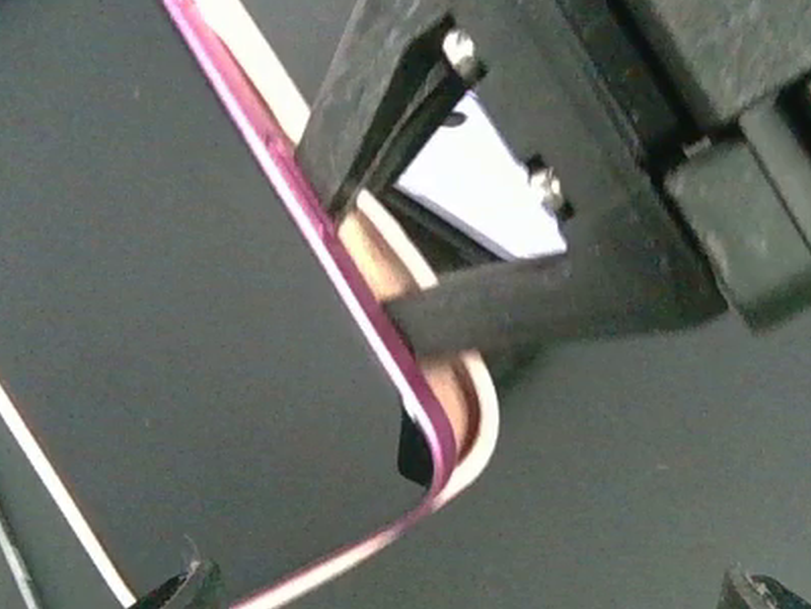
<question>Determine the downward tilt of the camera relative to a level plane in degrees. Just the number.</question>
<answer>50</answer>
